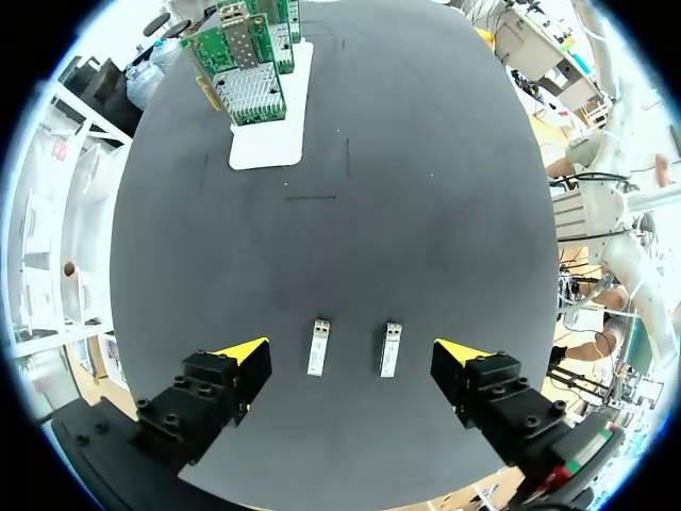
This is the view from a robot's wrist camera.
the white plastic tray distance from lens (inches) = 8.1
